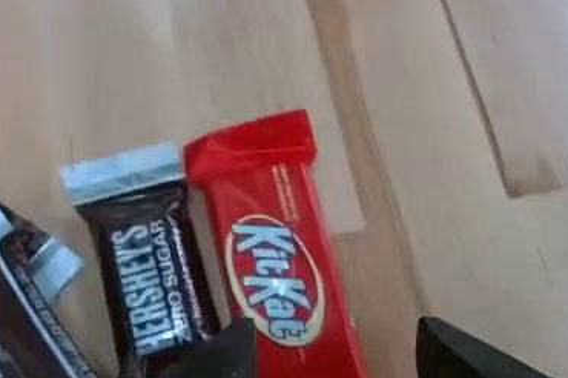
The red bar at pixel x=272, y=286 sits 13 cm from the camera.
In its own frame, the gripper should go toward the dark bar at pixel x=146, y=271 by 5 cm to the left and 1 cm up.
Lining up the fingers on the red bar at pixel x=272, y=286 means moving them 2 cm to the left and 0 cm up.
